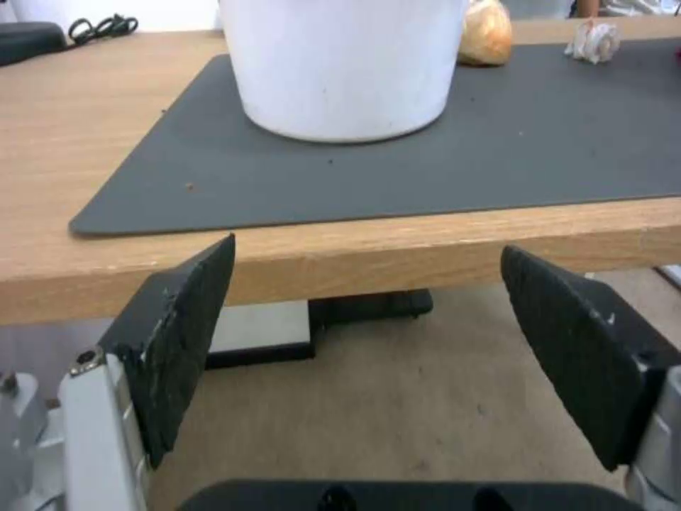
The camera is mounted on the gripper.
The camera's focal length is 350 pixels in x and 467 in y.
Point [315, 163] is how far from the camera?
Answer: around 0.242 m
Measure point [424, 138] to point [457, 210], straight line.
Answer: around 0.090 m
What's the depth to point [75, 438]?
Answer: around 0.063 m
